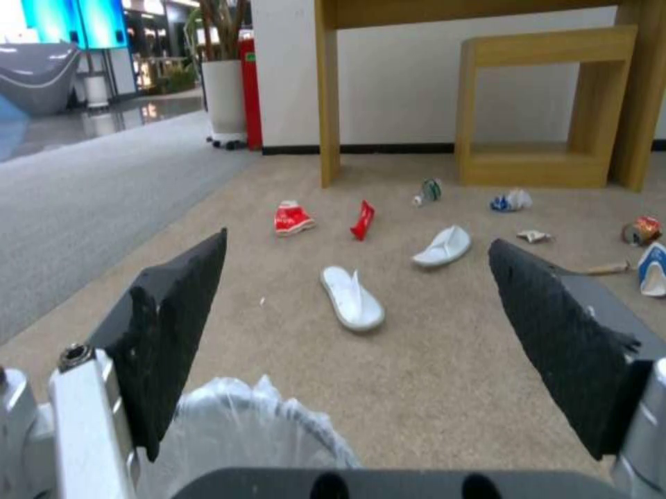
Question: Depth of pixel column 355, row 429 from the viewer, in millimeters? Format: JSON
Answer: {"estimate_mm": 558}

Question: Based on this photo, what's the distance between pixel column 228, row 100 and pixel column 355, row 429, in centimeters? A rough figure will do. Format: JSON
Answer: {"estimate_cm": 225}

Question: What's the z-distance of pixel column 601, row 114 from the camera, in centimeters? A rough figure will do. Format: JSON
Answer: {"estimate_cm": 140}

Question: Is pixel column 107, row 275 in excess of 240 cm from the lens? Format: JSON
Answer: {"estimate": false}

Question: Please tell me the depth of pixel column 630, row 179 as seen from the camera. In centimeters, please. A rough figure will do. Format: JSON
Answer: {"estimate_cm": 137}

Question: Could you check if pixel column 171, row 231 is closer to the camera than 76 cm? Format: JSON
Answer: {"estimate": false}

